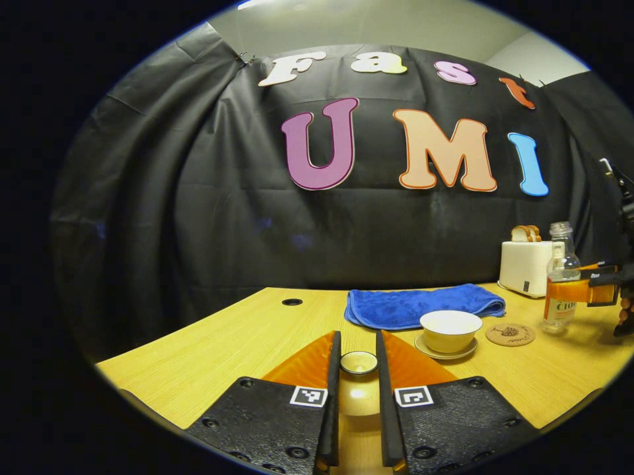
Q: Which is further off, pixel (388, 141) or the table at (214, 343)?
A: pixel (388, 141)
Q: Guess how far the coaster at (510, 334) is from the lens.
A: about 19.3 cm
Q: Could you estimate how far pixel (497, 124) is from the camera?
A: about 44.9 cm
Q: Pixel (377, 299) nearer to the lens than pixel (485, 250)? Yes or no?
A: yes
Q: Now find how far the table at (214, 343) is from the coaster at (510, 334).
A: about 47.4 cm
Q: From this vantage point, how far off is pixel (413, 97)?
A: about 52.9 cm
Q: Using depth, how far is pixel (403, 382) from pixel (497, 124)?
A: about 90.6 cm
